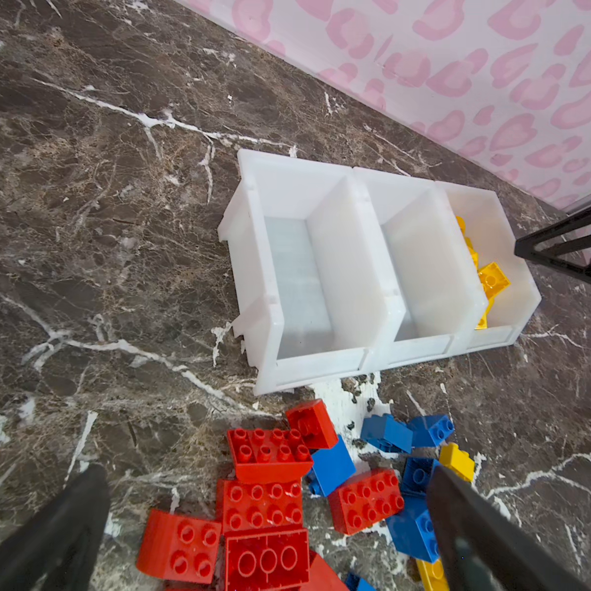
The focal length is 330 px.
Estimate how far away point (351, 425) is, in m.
0.319
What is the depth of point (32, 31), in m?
0.319
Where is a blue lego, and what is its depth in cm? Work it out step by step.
Location: (386, 432)
Edges: (361, 431), (412, 434)
Size in the image = √((412 − 361)² + (434 − 431)²) = 51 px
True size ≈ 4.5 cm
Depth = focal length × true size / size in the image = 330 × 4.5 / 51 = 29.1 cm
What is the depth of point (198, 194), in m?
0.334
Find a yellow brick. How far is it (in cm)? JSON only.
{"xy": [449, 452], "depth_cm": 34.1}
